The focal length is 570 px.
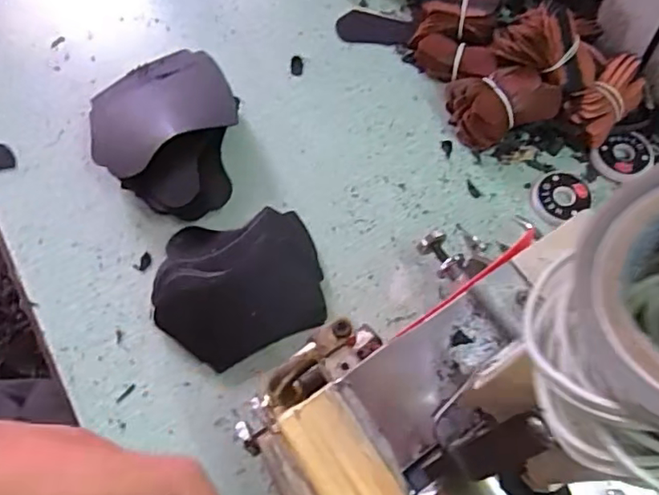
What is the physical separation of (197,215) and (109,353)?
12.5cm

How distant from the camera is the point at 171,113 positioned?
1.537 feet

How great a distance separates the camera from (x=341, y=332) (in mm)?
313

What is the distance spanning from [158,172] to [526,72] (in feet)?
1.03

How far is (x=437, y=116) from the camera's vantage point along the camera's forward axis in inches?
20.25

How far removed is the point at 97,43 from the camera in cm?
56.1

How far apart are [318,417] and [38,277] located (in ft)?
0.97

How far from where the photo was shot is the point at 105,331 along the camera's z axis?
44.9cm

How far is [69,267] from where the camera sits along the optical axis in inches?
18.60

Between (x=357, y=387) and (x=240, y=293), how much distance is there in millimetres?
174

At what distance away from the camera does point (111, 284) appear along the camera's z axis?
46.6 centimetres

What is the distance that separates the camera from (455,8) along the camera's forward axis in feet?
1.65

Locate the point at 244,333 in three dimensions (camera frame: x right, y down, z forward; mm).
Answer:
(-63, 64, 432)

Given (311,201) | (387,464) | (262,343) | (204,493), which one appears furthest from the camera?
(311,201)

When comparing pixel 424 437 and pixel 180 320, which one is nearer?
pixel 424 437

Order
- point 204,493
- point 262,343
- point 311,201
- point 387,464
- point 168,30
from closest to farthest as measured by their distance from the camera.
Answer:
point 204,493 → point 387,464 → point 262,343 → point 311,201 → point 168,30

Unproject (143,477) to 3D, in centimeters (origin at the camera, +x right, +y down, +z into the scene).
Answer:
(-6.5, 8.1, 20.6)

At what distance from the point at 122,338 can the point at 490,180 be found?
0.32m

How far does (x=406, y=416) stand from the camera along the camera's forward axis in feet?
0.92

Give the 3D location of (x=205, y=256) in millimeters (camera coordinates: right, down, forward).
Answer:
(-97, 7, 457)

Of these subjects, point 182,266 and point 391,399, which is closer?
point 391,399

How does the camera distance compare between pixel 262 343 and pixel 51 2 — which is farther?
pixel 51 2
